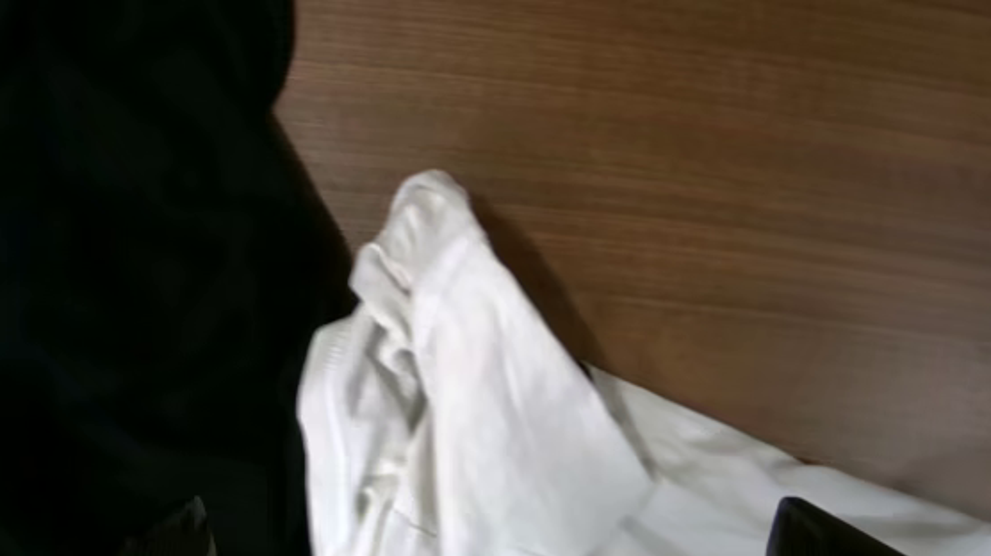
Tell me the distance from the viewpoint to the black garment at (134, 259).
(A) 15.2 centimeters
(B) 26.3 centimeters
(B)
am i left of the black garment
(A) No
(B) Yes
(A)
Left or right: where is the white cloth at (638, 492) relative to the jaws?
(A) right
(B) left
(A)
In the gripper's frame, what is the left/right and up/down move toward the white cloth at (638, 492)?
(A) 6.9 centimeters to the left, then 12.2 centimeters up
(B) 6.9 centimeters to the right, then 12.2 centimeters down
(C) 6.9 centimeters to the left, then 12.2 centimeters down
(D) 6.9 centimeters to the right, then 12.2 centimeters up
(B)
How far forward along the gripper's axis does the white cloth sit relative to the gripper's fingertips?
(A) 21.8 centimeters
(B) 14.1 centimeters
(B)
